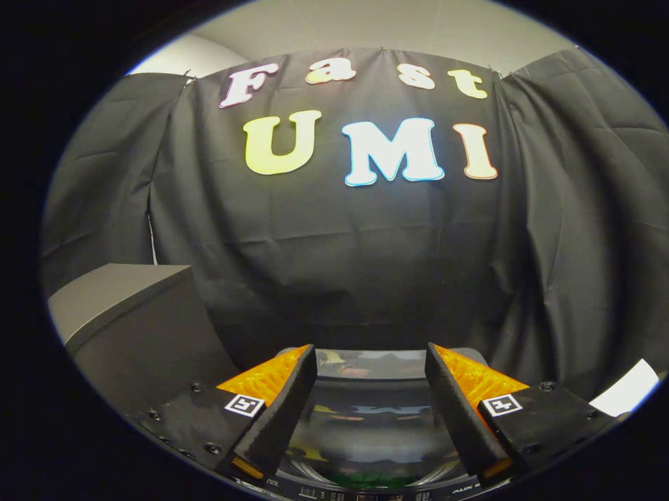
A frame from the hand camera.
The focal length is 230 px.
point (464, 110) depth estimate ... 704 mm
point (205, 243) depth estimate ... 868 mm
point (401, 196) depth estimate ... 773 mm
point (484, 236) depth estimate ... 757 mm
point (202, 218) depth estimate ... 850 mm
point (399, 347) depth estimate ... 853 mm
